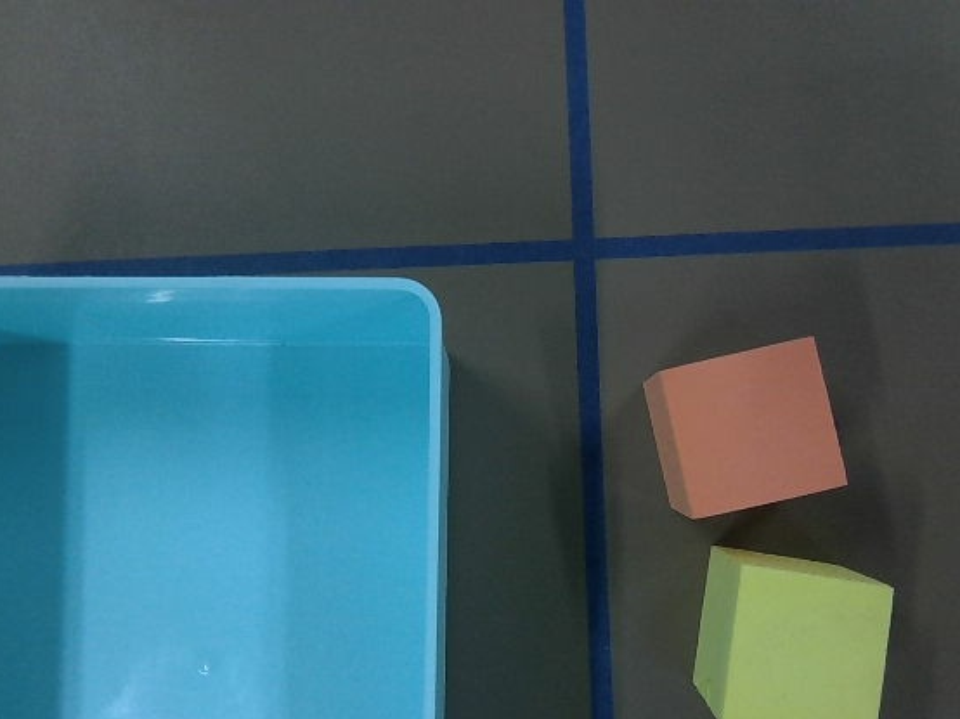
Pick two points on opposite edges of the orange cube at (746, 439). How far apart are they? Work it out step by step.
Real size: about 6.1 cm
Edges: (727, 355), (761, 503)
Size in pixels = sqrt((761 - 727)^2 + (503 - 355)^2) = 152 px
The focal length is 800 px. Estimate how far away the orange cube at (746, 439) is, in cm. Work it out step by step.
Depth = focal length * real size / size in pixels = 800 * 6.1 / 152 = 32.1 cm
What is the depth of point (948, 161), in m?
0.378
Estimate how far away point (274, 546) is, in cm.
38.0
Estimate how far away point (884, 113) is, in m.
0.379
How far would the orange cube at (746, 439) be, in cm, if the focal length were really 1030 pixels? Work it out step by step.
Depth = focal length * real size / size in pixels = 1030 * 6.1 / 152 = 41.3 cm
